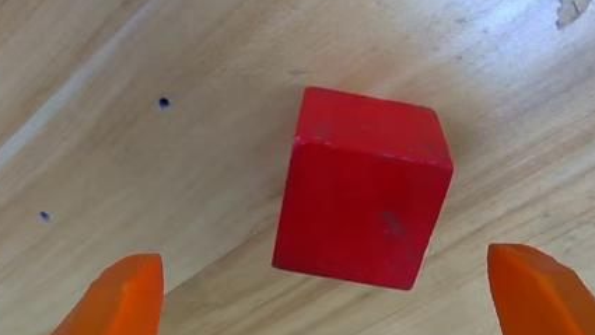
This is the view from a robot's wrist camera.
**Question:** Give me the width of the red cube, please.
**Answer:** Approximately 3.9 centimetres.

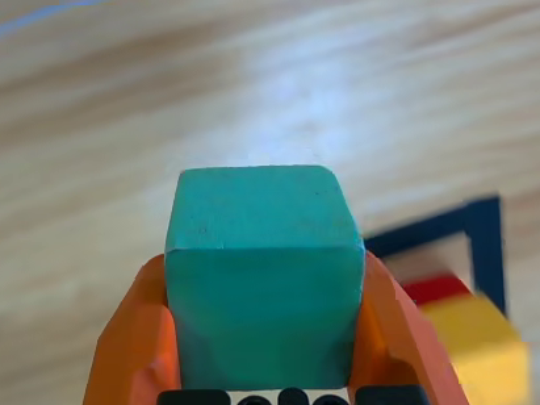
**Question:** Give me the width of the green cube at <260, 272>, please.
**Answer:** Approximately 4.2 centimetres.

